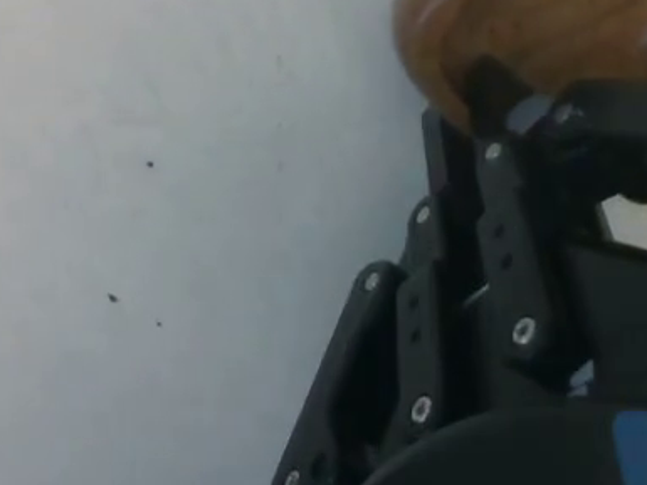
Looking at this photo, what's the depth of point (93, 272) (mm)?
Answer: 362 mm
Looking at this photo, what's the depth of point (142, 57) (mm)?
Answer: 308 mm
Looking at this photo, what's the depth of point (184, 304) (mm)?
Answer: 362 mm
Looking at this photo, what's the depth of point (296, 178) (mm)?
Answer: 321 mm
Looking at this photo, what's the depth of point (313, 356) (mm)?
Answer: 362 mm
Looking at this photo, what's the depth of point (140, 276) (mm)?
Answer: 358 mm
